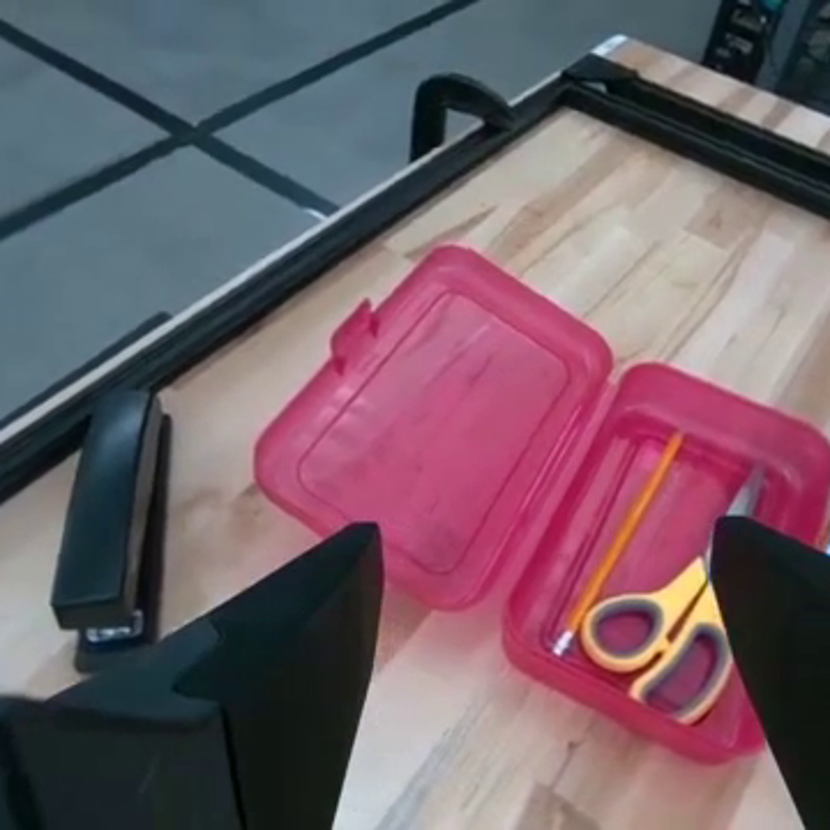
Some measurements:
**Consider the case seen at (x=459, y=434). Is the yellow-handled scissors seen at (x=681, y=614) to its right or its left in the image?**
Right.

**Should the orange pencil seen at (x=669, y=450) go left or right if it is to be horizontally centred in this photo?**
Left.

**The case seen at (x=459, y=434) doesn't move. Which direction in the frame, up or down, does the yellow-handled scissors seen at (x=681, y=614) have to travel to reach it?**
Up.

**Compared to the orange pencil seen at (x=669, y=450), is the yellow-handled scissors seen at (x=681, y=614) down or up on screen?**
Down.

